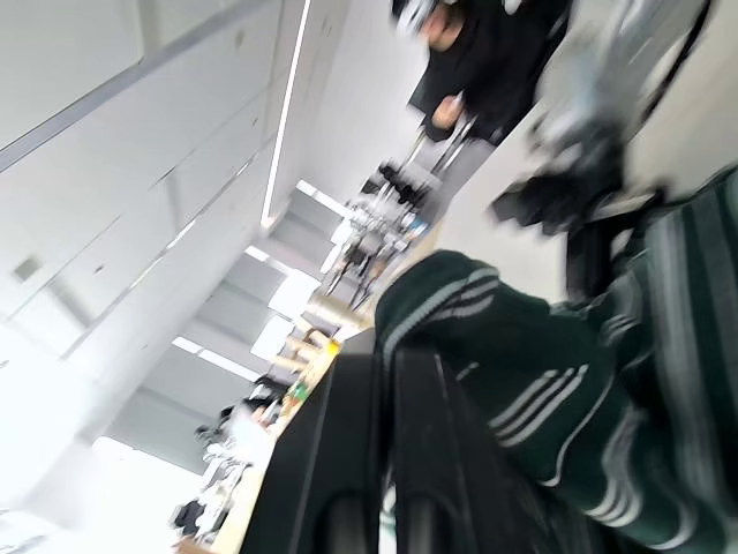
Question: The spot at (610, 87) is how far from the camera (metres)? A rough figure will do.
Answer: 0.25 m

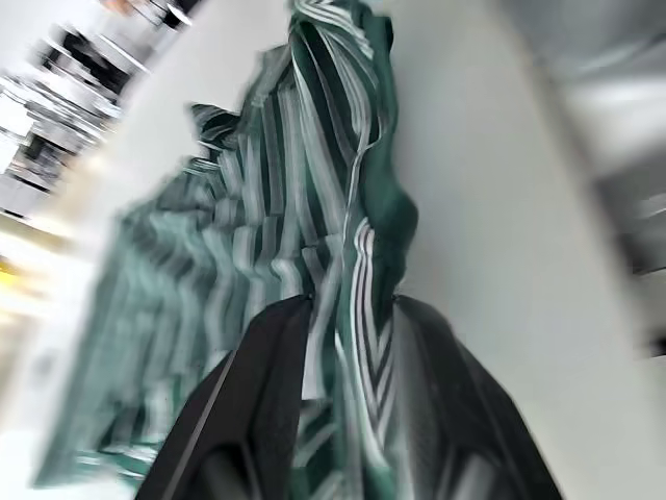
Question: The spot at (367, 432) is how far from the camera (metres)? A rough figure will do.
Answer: 0.09 m

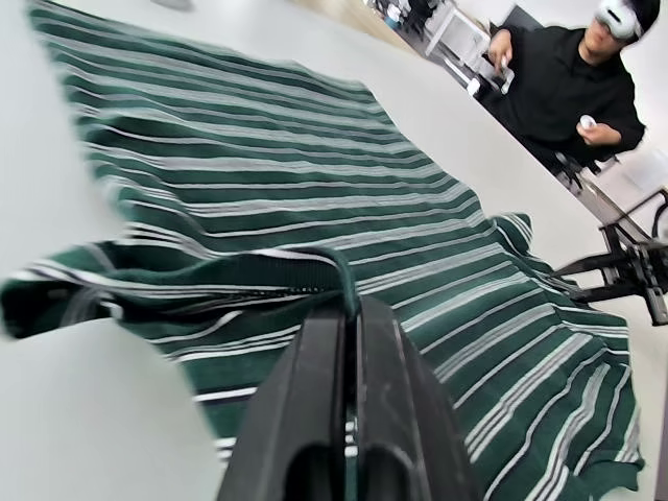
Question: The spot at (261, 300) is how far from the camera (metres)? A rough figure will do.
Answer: 0.12 m

